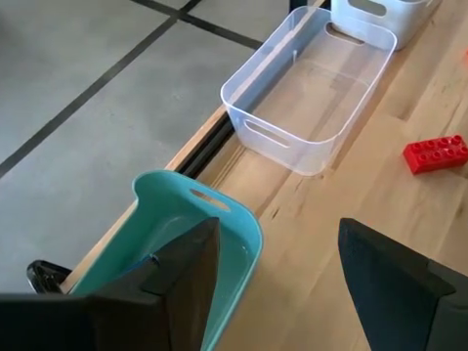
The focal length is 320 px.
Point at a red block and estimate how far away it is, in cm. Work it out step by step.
Pixel: (442, 153)
Edge pixels: (434, 138), (440, 168)
Span in pixels = √((440 - 434)² + (168 - 138)²) = 31 px
Real span ≈ 3.5 cm
Depth = focal length · real span / span in pixels = 320 · 3.5 / 31 = 36.1 cm
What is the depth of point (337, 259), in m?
0.331
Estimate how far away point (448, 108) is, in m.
0.414
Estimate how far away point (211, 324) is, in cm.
30.9
